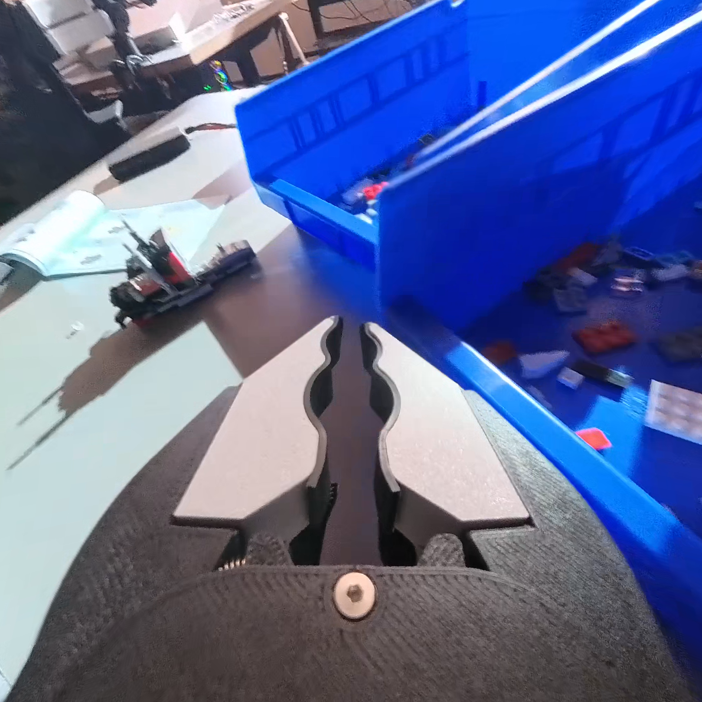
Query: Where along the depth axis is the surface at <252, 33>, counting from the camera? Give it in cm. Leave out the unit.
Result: 133.6
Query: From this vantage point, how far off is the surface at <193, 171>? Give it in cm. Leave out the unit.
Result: 50.3
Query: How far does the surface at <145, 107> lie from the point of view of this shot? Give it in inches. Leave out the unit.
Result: 49.1
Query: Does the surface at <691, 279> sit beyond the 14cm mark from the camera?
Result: yes
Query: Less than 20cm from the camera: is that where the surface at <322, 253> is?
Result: no
